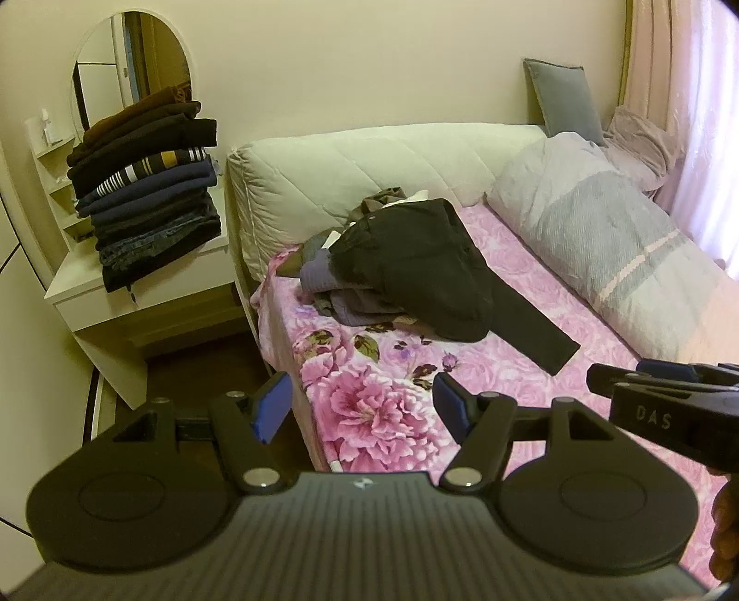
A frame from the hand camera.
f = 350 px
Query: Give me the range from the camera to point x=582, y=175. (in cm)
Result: Around 92.5 centimeters.
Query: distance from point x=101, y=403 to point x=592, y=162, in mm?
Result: About 2013 millimeters.
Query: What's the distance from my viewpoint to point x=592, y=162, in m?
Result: Approximately 0.953 meters.
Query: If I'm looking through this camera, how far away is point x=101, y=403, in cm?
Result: It's roughly 98.8 centimeters from the lens.
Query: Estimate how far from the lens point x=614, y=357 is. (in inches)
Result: About 26.7 inches.
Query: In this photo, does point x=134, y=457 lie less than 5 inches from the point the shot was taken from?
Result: yes
